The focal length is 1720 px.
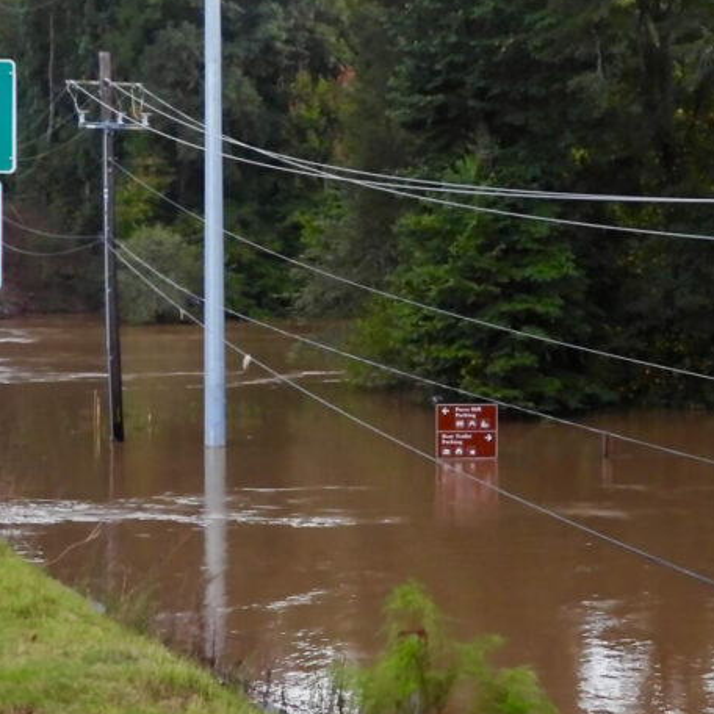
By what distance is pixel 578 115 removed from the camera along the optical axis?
133ft

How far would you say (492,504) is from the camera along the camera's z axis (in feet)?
93.4

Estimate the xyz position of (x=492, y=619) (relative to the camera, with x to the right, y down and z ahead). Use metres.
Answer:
(1.57, 3.05, 20.05)

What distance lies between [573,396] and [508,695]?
96.9ft

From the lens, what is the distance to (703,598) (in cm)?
2157

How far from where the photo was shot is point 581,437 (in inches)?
1505

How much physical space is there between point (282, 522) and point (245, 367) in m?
24.1

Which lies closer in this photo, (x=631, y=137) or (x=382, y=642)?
(x=382, y=642)

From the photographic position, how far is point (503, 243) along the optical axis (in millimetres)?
39979

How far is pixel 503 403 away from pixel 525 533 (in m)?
11.2

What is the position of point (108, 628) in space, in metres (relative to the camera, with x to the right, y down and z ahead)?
(-1.42, 1.55, 9.78)

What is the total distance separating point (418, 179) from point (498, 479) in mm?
12069

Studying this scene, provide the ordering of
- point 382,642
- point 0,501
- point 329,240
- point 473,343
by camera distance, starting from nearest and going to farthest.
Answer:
point 382,642 < point 0,501 < point 473,343 < point 329,240

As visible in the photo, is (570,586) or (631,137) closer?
(570,586)

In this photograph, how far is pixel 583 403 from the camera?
136 feet

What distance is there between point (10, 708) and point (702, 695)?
36.2 feet

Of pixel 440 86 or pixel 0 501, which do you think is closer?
pixel 0 501

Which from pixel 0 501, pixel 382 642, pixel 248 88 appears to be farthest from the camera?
pixel 248 88

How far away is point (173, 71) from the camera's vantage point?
7321 centimetres

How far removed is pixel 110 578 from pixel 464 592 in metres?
4.53

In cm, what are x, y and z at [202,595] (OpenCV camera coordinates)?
(-188, 292, 2095)

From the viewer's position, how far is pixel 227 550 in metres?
24.1

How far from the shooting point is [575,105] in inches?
1610
